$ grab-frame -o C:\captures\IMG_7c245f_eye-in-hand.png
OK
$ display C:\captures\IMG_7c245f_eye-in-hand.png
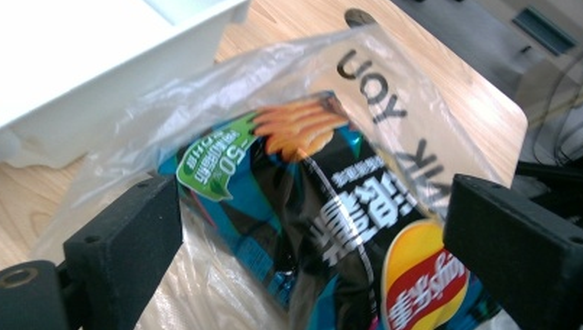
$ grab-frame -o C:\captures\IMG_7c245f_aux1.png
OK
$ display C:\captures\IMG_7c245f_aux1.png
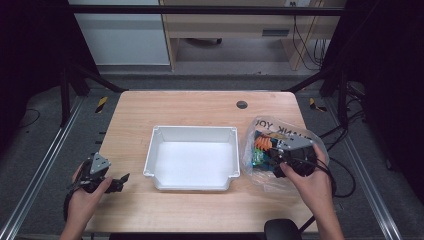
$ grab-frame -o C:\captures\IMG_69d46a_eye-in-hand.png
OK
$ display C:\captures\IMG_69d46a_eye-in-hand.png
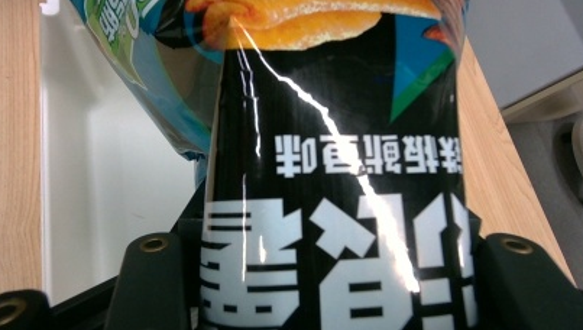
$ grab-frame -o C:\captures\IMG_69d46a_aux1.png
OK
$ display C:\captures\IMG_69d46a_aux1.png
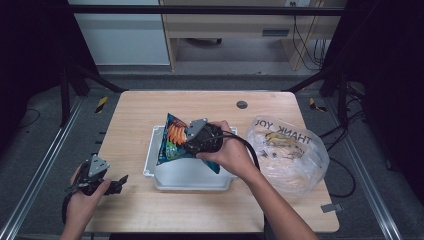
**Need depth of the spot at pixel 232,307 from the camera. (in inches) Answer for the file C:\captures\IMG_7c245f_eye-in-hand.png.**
That's 7.8 in.

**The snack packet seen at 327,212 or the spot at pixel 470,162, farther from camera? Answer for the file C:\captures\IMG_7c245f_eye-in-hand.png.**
I think the spot at pixel 470,162.

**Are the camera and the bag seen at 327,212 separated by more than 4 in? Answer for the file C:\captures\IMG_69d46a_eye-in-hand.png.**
no

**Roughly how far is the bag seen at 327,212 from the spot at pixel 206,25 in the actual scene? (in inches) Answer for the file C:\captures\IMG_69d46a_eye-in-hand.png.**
Approximately 1.7 in.

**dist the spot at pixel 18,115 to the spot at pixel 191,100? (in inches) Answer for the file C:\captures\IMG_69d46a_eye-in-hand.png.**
Close to 7.6 in.

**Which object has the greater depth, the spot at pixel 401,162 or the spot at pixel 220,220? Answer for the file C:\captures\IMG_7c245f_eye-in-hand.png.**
The more distant is the spot at pixel 401,162.

